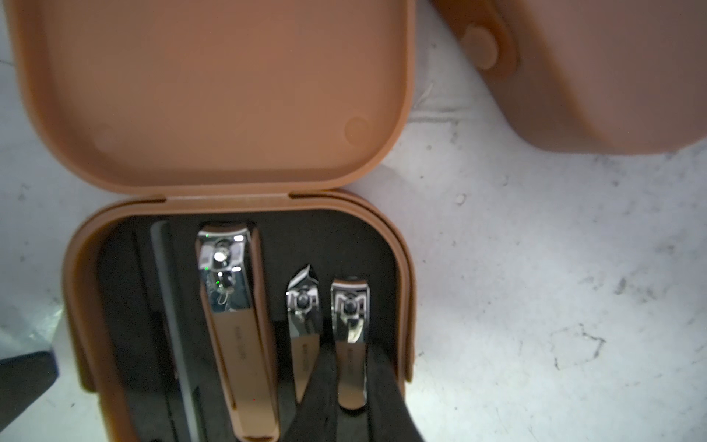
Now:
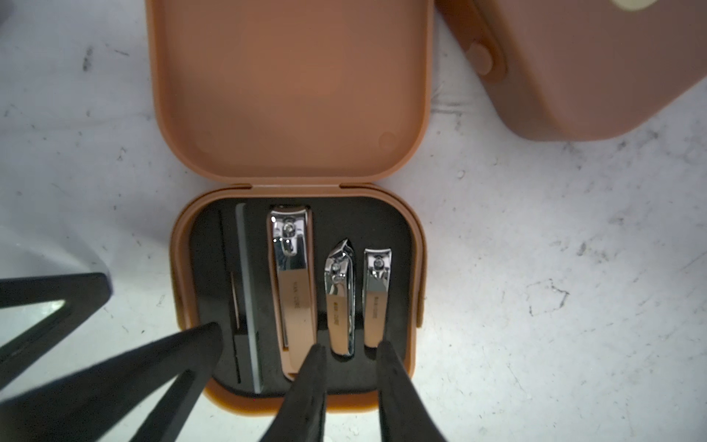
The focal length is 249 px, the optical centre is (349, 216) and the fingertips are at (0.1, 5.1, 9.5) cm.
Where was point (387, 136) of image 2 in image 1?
[355, 123]
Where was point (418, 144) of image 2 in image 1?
[398, 134]
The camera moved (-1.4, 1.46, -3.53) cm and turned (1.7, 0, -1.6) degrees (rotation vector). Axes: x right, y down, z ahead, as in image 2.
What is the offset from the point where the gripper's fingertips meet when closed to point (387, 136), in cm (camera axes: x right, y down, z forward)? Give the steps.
In image 1: (355, 123)
Lens distortion: small
With the camera's turn undone = (355, 123) rotated by (-1.7, 0, 1.6) degrees = (357, 132)
Parallax in x = 357 - 387 = -30 px
Pixels from centre = 357 - 349 = 8 px
Depth = (focal length · move right - pixels from centre · move ahead) / parallax = (249 · (-1.4) - 8 · (-3.53)) / (-30) = (-348.6 - (-28.24)) / (-30) = -320.36 / (-30) = 10.7 cm
Right of the camera ≈ 1.6 cm
Down from the camera ≈ -3.2 cm
Offset = (right, down, depth) - fingertips = (1.6, -3.2, 10.7) - (0.1, 5.1, 9.5) = (1.5, -8.3, 1.2) cm
Between the fingers? no
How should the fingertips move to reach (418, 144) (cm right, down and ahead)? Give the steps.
In image 1: (398, 134)
Lens distortion: small, but non-square pixels can throw off triangulation
Depth ≈ 10.0 cm
Right of the camera ≈ 2.8 cm
Down from the camera ≈ -2.7 cm
Offset = (right, down, depth) - fingertips = (2.8, -2.7, 10.0) - (0.1, 5.1, 9.5) = (2.7, -7.8, 0.5) cm
Between the fingers? no
